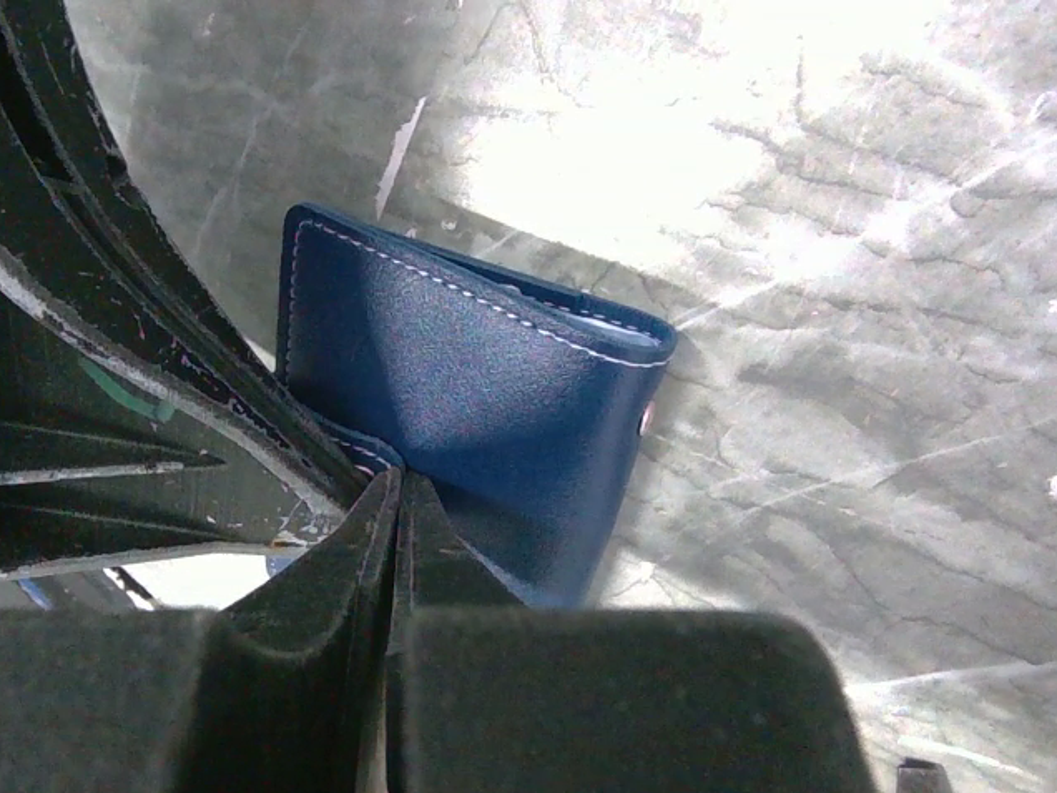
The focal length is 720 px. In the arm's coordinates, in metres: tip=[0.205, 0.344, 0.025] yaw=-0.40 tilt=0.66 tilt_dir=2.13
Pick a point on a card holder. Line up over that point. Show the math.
Card holder: at (472, 364)
Going straight down, the gripper lands at: (442, 450)
Offset right in the picture ≈ 0.014 m
Offset up in the picture ≈ 0.031 m
Picture right, in the arm's axes = (cos(yaw), sin(yaw)) = (cos(-0.40), sin(-0.40)) = (0.921, -0.389)
Picture up, in the arm's axes = (-sin(yaw), cos(yaw)) = (0.389, 0.921)
Move = offset right × picture right + offset up × picture up = 0.014 × (0.921, -0.389) + 0.031 × (0.389, 0.921) = (0.025, 0.023) m
Target = tip + move = (0.205, 0.344) + (0.025, 0.023) = (0.230, 0.367) m
Length of the move = √(0.025² + 0.023²) = 0.034 m
Lined up before the move (within 0.02 m)? 0.034 ≥ 0.02, so no
